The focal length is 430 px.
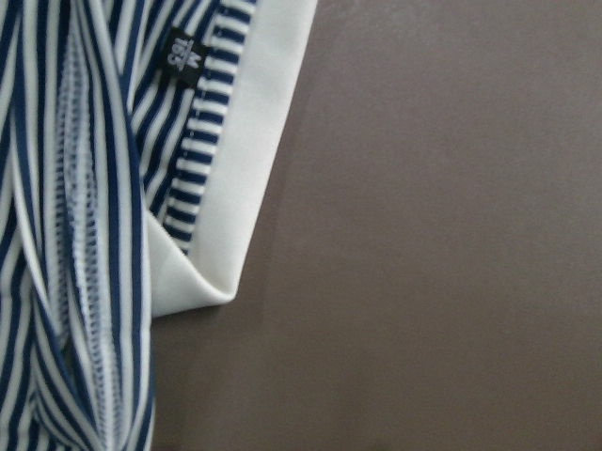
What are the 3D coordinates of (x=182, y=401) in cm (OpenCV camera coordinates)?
(-4.4, 6.5, 15.8)

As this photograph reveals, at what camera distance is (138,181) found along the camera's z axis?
0.137 m

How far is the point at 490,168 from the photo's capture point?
175 millimetres

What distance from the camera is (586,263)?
19.0 cm

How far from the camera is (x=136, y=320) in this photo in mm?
139

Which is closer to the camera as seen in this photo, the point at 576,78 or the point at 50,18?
the point at 50,18

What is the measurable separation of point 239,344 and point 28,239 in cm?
7.7

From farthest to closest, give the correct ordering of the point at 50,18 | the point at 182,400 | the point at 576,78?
the point at 576,78, the point at 182,400, the point at 50,18

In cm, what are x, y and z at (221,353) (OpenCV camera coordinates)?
(-3.0, 4.8, 15.9)

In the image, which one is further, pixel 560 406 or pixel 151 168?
pixel 560 406

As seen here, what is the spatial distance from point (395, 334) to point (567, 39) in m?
0.139

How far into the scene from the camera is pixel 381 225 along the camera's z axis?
0.550ft

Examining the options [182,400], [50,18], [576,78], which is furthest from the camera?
[576,78]

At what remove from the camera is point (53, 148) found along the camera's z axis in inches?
5.10

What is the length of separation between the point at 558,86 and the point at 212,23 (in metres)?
0.139

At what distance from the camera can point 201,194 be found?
0.142 m

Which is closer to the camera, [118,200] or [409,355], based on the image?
[118,200]

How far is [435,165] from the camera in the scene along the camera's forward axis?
0.170 meters

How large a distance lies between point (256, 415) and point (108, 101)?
0.399ft

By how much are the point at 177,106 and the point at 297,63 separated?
43 mm

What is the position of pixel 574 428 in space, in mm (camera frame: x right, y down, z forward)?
(124, 94, 197)

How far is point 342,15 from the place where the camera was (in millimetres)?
156

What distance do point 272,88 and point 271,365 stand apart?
0.100 meters
